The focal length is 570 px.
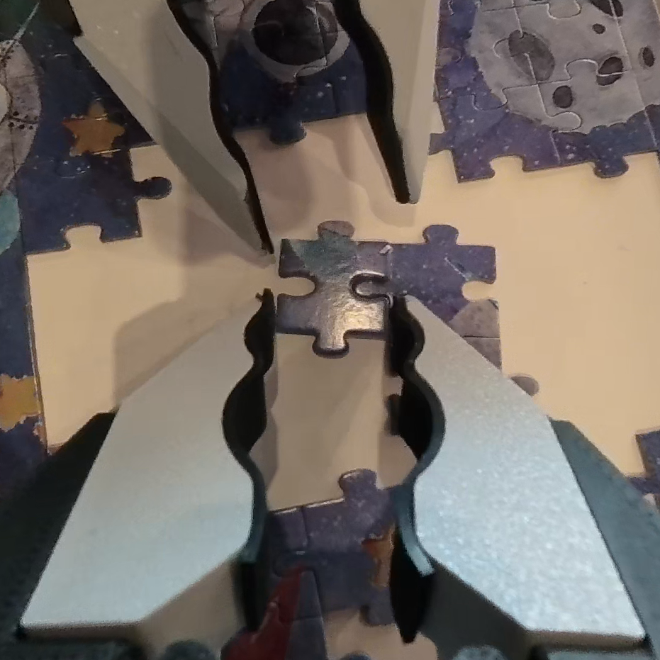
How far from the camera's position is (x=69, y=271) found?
0.525ft

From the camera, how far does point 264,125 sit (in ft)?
0.56

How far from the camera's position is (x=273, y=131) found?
171 millimetres

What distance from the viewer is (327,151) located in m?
0.17

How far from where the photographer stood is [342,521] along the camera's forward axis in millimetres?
147

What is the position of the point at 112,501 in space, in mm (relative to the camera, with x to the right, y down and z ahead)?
(-30, 24, 77)

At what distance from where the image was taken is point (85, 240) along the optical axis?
0.16m

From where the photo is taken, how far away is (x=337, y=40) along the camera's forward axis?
0.18m

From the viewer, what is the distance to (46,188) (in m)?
0.17

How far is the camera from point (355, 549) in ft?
0.48
